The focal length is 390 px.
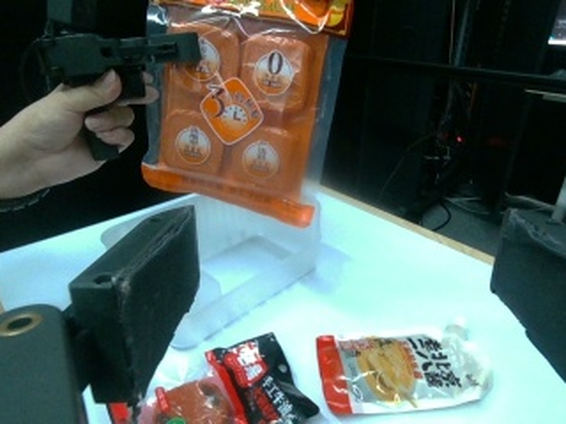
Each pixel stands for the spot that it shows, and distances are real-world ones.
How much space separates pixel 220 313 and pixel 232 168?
151 mm

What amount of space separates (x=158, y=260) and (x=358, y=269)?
0.459 metres

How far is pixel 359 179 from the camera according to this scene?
69.12 inches

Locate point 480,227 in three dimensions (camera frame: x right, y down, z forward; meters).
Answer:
(0.973, 0.074, 1.833)

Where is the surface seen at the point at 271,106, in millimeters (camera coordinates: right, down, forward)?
(-10, -96, 353)

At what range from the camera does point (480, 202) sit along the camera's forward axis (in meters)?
2.012

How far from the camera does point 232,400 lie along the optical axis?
1.067ft

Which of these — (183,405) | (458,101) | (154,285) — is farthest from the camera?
(458,101)

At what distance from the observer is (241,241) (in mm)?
579

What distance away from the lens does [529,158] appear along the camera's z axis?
1.905 m

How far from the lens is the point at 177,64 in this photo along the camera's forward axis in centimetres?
35.8

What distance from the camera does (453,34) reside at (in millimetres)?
1566

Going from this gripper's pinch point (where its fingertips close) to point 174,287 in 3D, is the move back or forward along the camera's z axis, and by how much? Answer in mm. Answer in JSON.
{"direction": "back", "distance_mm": 26}

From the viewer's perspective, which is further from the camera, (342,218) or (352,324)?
(342,218)

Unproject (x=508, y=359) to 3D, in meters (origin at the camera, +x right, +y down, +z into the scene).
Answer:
(0.228, 0.149, 0.372)

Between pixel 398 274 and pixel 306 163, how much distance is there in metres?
0.227

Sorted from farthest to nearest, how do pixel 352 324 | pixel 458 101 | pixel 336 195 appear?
pixel 458 101 → pixel 336 195 → pixel 352 324

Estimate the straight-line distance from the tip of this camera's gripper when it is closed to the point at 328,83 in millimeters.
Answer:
277

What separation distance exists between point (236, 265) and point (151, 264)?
0.459 metres

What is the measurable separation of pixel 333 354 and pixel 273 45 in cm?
29.1

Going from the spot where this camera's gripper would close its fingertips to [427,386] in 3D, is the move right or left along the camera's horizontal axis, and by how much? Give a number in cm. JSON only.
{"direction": "right", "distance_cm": 11.3}

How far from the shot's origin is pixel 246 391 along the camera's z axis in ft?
1.112

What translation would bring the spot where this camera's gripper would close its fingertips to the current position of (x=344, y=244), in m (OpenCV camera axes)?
(0.076, 0.042, 0.459)

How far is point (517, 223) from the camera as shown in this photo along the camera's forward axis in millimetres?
84

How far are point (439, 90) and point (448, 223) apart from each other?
0.643m

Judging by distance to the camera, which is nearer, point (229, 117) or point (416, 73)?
point (229, 117)

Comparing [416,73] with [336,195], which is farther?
[416,73]
